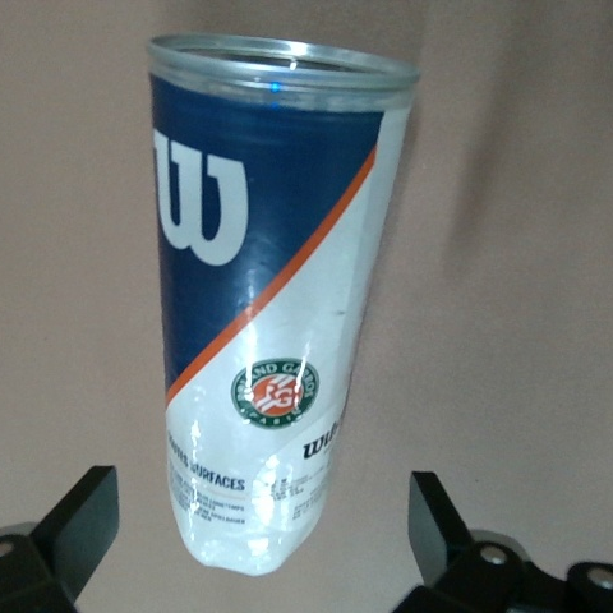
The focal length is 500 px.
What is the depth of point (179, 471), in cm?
19.8
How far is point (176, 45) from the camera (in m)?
0.169
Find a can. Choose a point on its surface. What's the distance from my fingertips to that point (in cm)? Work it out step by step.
Where the fingertips would meet: pixel (264, 499), depth: about 16.4 cm
Can: pixel (279, 134), depth: about 11.4 cm
Ahead = object depth - fingertip depth = 11.4 - 16.4 = -5.0 cm
Right of the fingertips: about 0.7 cm
Down from the fingertips: about -10.3 cm
Distance = sqrt(ahead^2 + right^2 + down^2) = sqrt((-5.0)^2 + 0.7^2 + (-10.3)^2) = 11.5 cm
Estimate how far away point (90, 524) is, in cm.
13.1
